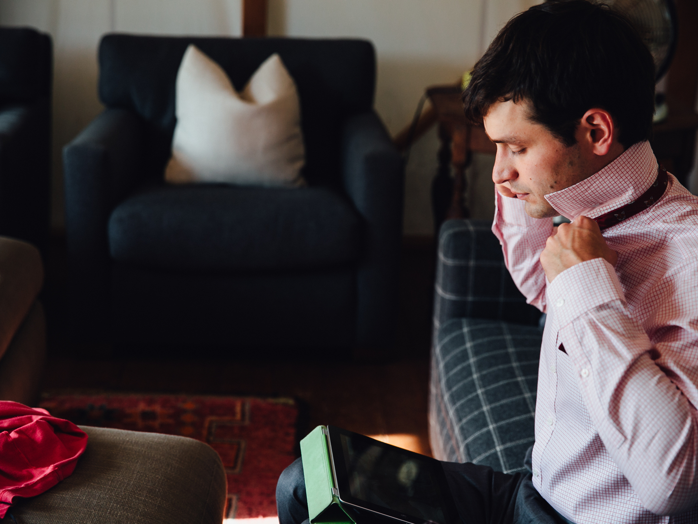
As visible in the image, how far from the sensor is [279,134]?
2.14 metres

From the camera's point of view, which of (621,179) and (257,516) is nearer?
(621,179)

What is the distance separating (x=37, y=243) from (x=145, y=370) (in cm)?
62

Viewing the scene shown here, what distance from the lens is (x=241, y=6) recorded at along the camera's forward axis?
8.59 feet

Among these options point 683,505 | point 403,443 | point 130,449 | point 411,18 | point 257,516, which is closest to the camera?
point 683,505

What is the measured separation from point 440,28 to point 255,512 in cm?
202

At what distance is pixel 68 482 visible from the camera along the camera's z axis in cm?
95

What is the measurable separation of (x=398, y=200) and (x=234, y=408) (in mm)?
722

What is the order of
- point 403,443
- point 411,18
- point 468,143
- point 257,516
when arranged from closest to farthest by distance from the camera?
point 257,516
point 403,443
point 468,143
point 411,18

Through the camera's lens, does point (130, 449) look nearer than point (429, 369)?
Yes

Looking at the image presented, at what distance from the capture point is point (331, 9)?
267 cm

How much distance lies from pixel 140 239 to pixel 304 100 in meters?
0.81

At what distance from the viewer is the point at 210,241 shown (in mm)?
1858

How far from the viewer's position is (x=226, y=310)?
1.96m

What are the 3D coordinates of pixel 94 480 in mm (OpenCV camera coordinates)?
(-357, 305, 956)

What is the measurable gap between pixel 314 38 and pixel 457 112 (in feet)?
2.02

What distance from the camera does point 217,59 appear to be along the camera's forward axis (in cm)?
231

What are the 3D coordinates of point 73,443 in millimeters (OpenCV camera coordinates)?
(-406, 268, 1007)

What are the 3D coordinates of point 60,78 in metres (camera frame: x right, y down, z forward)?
(-1.13, -0.72, 2.69)

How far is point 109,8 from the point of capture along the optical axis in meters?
2.62

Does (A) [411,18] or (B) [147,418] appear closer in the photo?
(B) [147,418]

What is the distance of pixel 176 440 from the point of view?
1.09 m

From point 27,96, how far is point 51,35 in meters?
0.50
